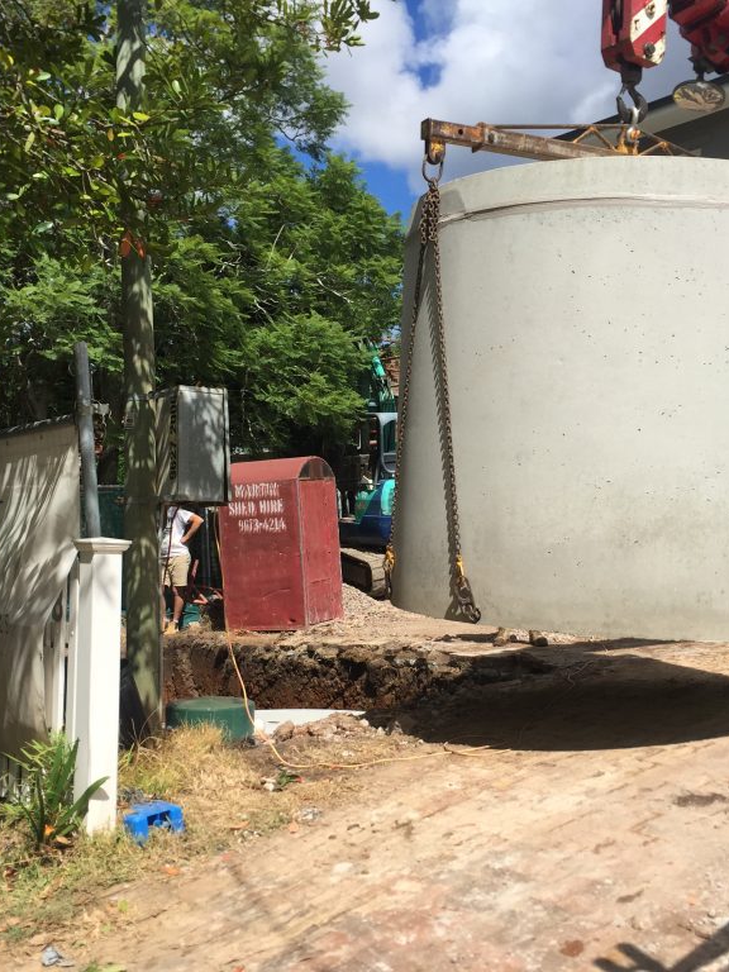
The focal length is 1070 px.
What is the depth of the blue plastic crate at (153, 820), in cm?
485.9
